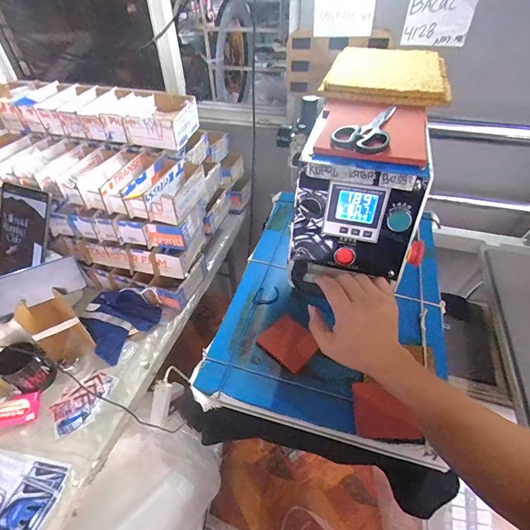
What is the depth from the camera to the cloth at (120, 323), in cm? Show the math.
Opposite edges: (102, 359), (158, 306)
True size parallel to the image plane ≈ 19.5 cm
Size in pixels = √((158 - 102)² + (359 - 306)²) = 77 px
Focal length ≈ 330 px
Depth = focal length × true size / size in pixels = 330 × 19.5 / 77 = 83.6 cm
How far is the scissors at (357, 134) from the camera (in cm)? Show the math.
Opposite edges: (330, 137), (395, 110)
True size parallel to the image plane ≈ 9.6 cm
Size in pixels = √((395 - 330)² + (137 - 110)²) = 70 px
Depth = focal length × true size / size in pixels = 330 × 9.6 / 70 = 45.3 cm
